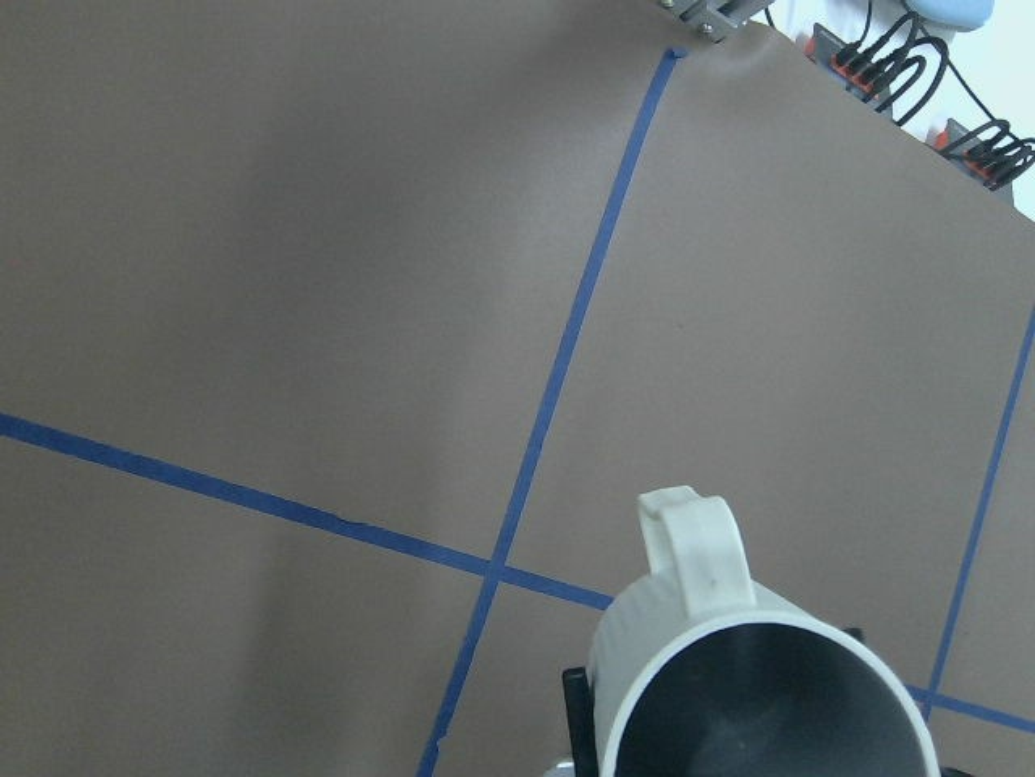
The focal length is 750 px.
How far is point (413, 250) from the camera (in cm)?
42.8
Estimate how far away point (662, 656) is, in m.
0.181
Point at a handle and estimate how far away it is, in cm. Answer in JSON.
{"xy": [691, 534], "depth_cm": 18.8}
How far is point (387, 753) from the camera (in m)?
0.427
